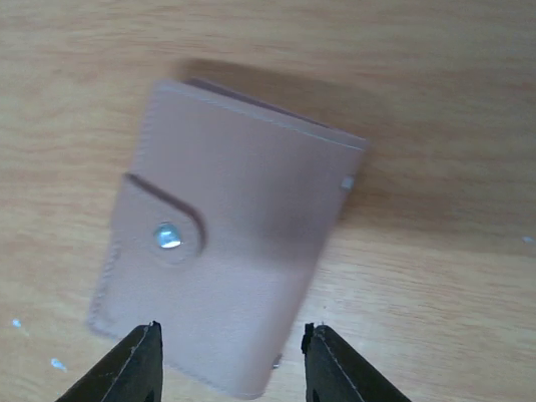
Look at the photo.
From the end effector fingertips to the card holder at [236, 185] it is 2.1 inches.
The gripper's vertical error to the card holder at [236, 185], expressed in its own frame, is 0.8 inches up.
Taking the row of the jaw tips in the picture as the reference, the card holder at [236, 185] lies above it.
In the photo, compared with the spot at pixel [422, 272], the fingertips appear lower.
